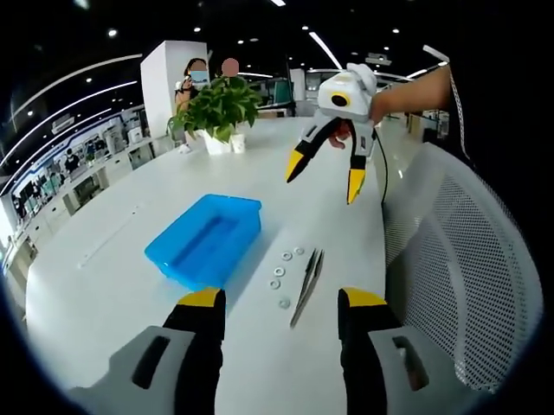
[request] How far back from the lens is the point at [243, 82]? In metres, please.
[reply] I'd estimate 0.586 metres.
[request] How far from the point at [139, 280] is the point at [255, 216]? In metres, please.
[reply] ~0.229 metres
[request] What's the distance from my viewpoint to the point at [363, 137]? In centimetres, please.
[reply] About 22.7 centimetres from the camera.
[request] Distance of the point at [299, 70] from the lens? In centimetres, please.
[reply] Estimated at 468.9 centimetres.
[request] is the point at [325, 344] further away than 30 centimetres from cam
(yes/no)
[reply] No.
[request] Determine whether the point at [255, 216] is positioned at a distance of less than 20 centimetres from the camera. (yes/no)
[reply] No.
